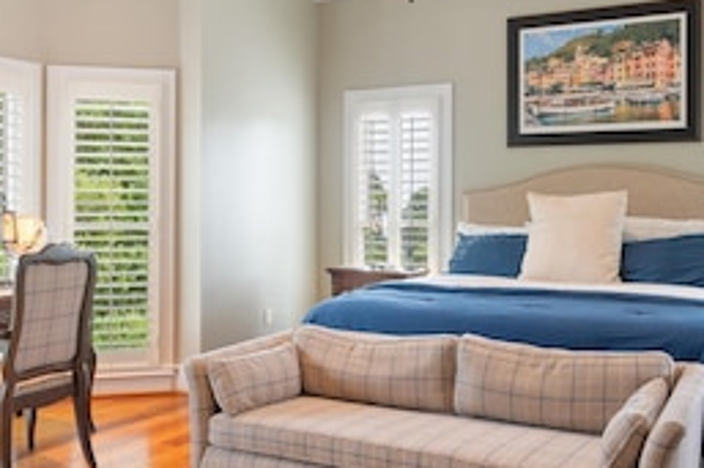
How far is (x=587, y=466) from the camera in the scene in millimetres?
2581

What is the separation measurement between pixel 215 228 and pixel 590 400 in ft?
10.3

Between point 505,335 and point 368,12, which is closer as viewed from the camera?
point 505,335

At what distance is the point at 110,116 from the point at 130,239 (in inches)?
32.1

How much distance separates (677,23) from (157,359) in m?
4.02

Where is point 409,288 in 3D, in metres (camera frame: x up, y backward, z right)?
(-0.28, -4.35, 0.31)

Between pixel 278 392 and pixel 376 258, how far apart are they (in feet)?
9.54

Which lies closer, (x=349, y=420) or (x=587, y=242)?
(x=349, y=420)

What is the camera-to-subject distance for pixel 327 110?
6395mm

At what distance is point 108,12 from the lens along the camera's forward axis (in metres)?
5.27

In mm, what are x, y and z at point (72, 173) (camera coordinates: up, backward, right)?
(395, -5224, -1793)

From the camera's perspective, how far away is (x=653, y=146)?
527cm

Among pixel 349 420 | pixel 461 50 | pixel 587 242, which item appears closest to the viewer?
pixel 349 420

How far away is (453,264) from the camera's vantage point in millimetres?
5121

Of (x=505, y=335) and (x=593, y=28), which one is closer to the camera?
(x=505, y=335)

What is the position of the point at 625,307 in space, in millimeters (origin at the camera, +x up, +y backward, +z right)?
(-323, -3658, 1223)

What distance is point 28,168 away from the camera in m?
5.09

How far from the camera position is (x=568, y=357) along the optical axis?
302cm

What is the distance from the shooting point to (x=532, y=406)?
3020 millimetres

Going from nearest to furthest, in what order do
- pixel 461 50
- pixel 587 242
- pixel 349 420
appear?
pixel 349 420 → pixel 587 242 → pixel 461 50

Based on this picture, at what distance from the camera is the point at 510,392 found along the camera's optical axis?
305 cm

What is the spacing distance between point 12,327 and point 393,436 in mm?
1785

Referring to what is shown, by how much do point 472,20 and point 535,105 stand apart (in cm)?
80
